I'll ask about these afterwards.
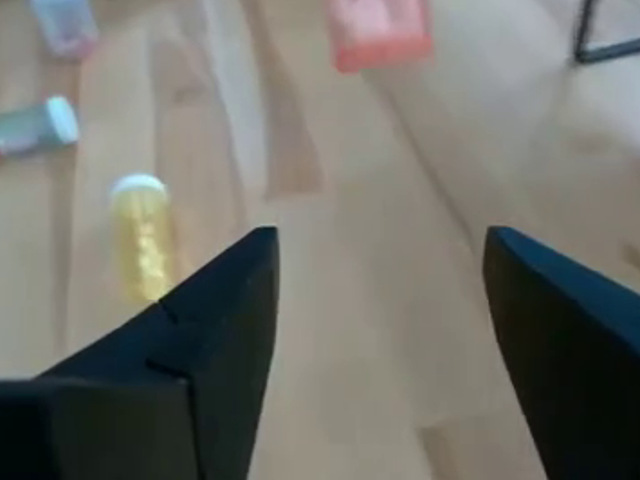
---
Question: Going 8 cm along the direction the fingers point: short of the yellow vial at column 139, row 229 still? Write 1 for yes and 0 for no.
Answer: 1

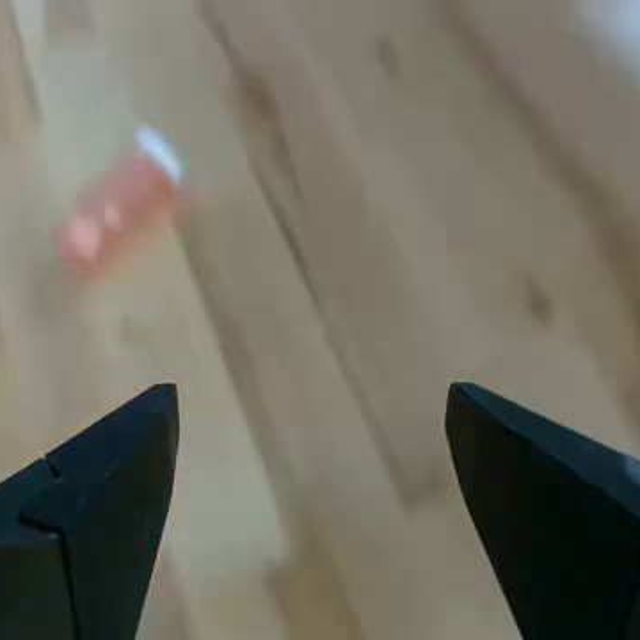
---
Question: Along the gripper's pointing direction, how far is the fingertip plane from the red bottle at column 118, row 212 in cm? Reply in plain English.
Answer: Counting only the direction the gripper points, the red bottle at column 118, row 212 is ahead of the jaw tips by 16.0 cm.

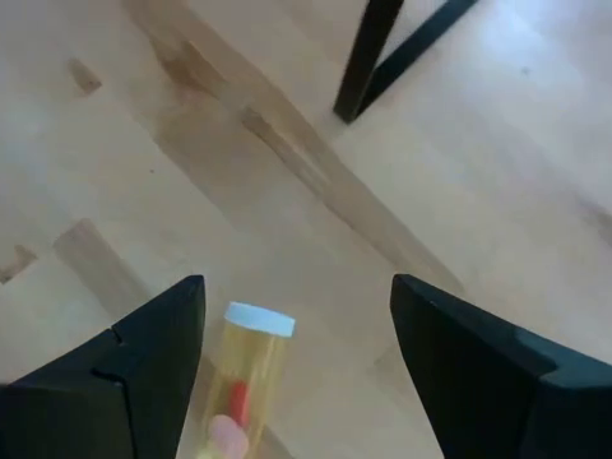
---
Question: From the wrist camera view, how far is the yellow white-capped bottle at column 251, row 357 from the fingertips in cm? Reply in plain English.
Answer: The straight-line distance between the gripper tips and the yellow white-capped bottle at column 251, row 357 is 6.9 cm.

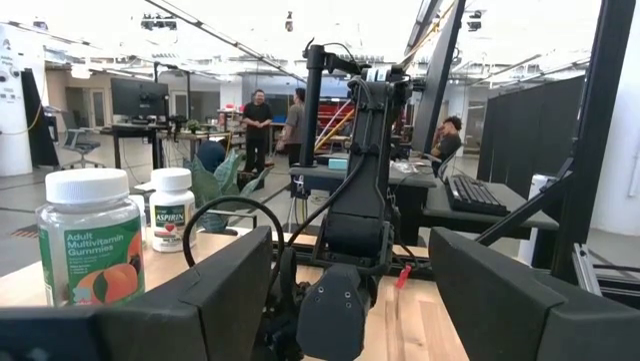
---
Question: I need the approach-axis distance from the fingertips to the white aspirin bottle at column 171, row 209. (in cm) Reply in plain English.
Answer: The fingertips would draw level with the white aspirin bottle at column 171, row 209 after a forward move of 24.2 cm.

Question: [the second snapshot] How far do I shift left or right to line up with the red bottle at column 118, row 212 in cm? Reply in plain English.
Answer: The arm's lateral step to align the jaws with the red bottle at column 118, row 212 is 7.9 cm left.

